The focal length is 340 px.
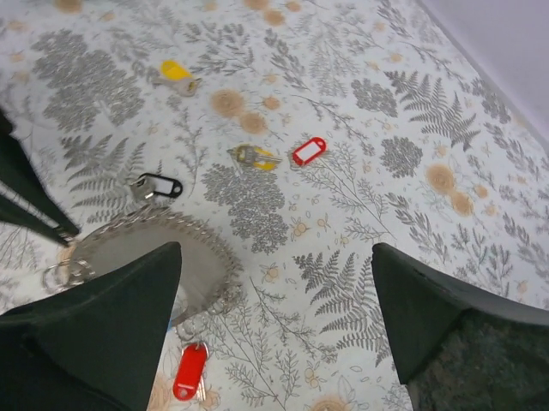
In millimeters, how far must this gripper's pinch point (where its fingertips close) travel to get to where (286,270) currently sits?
215

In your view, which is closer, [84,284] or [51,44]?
[84,284]

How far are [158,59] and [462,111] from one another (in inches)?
16.47

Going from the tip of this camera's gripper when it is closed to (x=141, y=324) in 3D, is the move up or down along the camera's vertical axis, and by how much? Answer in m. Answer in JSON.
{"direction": "down", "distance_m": 0.019}

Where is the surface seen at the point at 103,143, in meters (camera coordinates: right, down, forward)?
(-0.192, -0.073, 0.368)

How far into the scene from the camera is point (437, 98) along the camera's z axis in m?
0.473

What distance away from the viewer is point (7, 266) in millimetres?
314

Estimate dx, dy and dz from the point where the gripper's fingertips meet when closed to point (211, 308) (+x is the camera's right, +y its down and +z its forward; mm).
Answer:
(-65, 80, 185)

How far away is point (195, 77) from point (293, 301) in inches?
11.55

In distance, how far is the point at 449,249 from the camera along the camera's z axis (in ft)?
1.313

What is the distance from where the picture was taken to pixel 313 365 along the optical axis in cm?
33.4

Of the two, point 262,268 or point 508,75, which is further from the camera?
point 508,75

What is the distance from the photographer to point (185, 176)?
37.2 centimetres

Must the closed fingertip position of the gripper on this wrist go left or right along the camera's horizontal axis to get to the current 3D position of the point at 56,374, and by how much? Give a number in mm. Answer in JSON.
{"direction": "left", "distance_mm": 44}

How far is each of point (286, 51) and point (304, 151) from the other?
0.154 meters

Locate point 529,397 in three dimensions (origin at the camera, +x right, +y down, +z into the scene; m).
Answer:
(0.046, 0.034, 0.060)

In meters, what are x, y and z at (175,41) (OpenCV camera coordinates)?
(-0.131, -0.215, 0.427)

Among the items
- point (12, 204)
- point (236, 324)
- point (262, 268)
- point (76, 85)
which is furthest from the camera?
point (76, 85)

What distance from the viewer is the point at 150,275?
0.113 m

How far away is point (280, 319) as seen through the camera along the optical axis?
34.2 centimetres

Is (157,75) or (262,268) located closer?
(262,268)

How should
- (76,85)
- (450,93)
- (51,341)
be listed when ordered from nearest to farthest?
(51,341)
(76,85)
(450,93)

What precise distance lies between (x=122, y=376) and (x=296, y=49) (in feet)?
1.491

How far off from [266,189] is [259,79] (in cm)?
15.3

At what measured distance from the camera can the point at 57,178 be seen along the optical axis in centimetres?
34.8

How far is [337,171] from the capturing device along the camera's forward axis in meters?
0.407

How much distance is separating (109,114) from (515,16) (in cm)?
54.7
